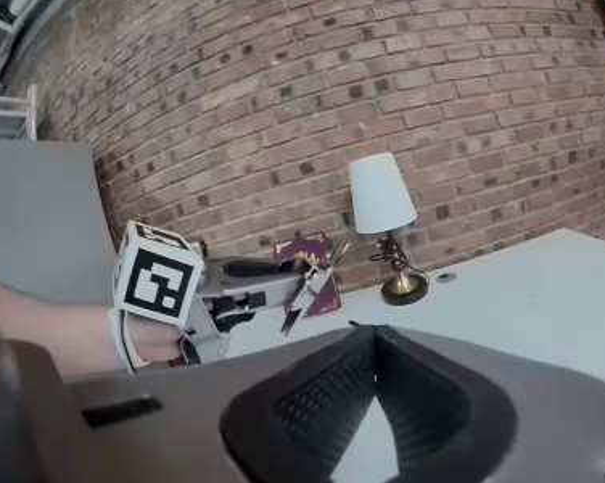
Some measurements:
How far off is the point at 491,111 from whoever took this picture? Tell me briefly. About 502 mm.
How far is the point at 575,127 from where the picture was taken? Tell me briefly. I'd estimate 415 mm.
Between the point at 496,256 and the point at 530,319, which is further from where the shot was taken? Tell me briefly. The more distant is the point at 496,256.
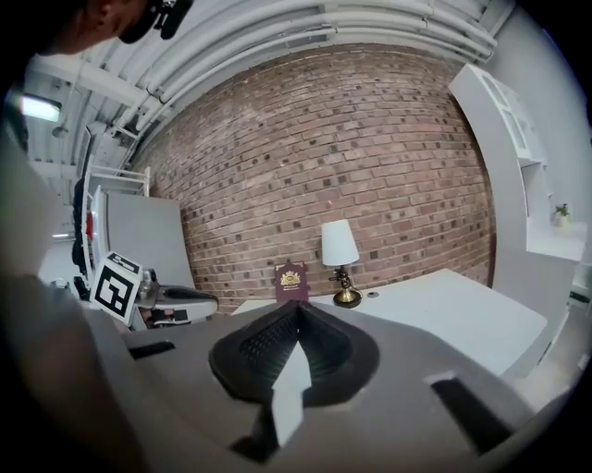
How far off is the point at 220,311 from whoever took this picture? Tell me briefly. About 878 mm.
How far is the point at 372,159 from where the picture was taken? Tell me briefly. I'd estimate 620 mm.
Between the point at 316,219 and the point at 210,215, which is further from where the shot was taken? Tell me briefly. The more distant is the point at 210,215.
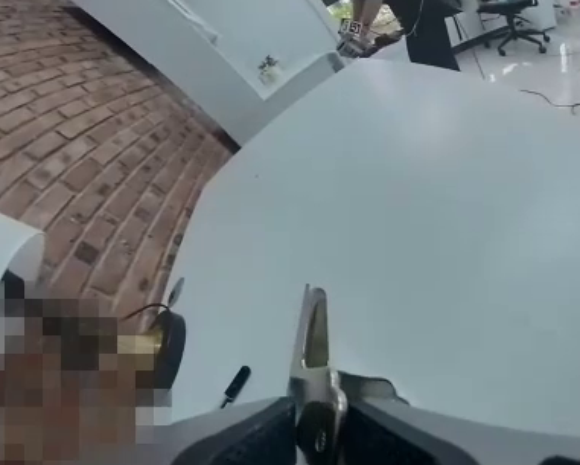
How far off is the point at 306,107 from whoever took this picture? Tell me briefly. About 539 mm.
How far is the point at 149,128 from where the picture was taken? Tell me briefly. I'd estimate 747 mm.
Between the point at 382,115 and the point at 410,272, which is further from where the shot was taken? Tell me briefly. The more distant is the point at 382,115.
